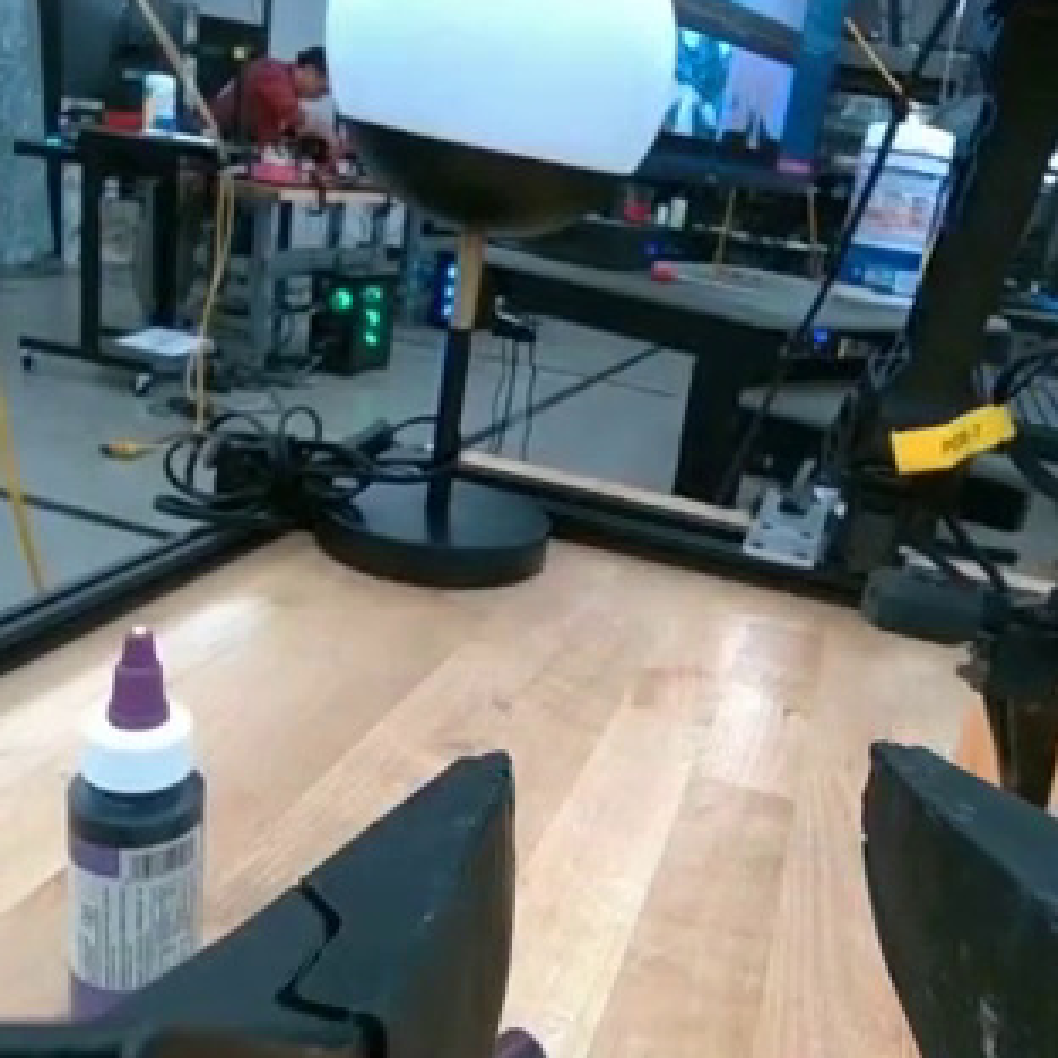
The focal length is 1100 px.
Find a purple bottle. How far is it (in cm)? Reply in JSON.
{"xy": [137, 798], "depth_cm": 27.7}
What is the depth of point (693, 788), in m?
0.487
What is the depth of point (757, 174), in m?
1.587
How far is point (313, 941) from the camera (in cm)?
6.7
